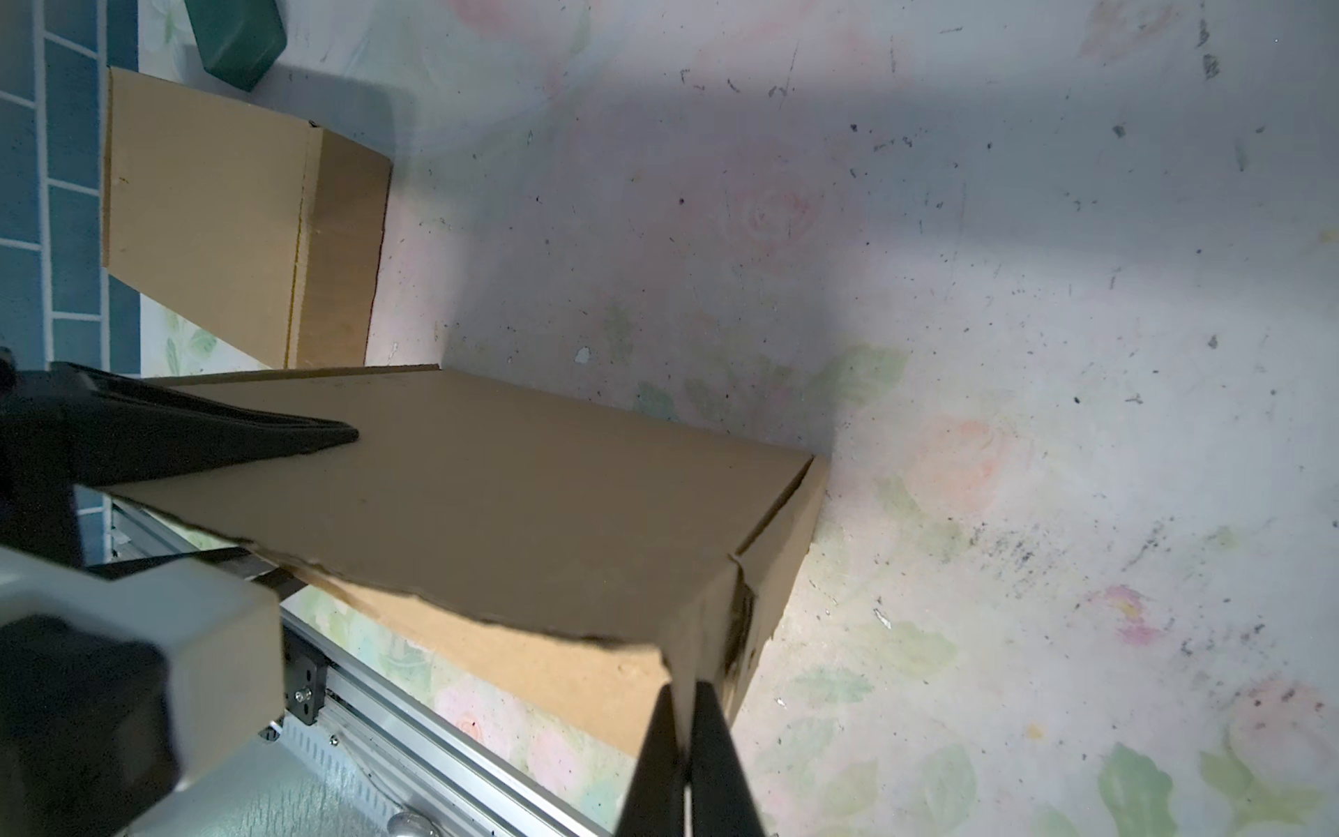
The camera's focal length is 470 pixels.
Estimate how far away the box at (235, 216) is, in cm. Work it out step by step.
Real size ~ 16.6 cm
Edges: (205, 329), (265, 110)
Size in the image = sqrt((265 - 205)**2 + (329 - 110)**2) = 227 px
Depth = focal length * real size / size in the image = 470 * 16.6 / 227 = 34.4 cm
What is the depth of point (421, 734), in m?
0.406
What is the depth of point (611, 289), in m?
0.296
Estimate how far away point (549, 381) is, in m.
0.320
